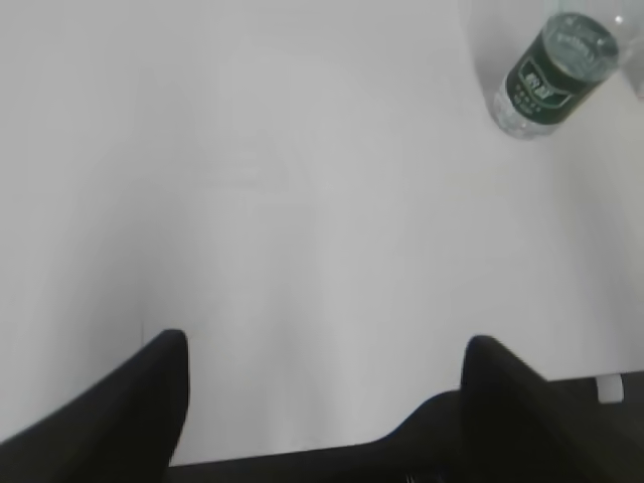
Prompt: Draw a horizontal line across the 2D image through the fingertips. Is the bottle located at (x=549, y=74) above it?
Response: yes

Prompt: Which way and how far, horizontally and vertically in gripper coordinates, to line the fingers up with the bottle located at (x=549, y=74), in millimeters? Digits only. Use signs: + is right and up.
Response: (+151, +46)

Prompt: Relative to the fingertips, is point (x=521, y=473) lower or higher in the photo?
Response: lower

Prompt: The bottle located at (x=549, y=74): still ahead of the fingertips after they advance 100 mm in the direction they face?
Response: yes

